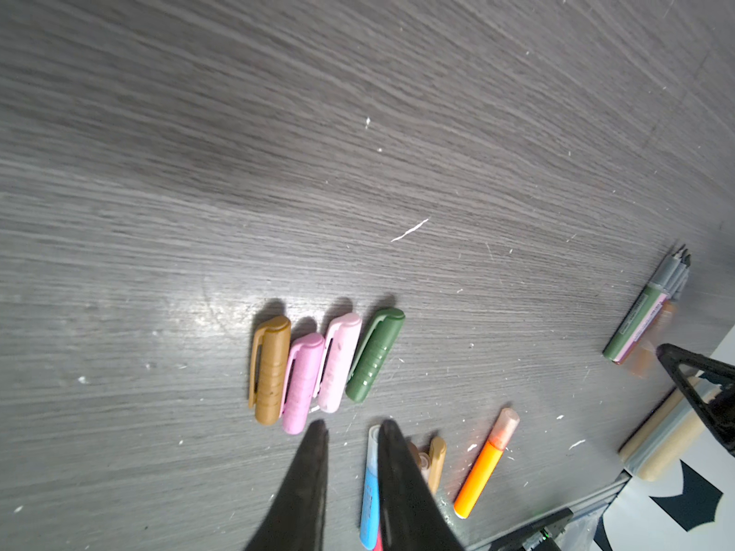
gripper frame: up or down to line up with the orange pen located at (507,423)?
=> down
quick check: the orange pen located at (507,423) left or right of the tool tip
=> right
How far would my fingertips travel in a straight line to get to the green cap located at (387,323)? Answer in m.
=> approximately 0.083 m
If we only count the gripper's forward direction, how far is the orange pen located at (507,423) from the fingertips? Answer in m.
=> approximately 0.131 m
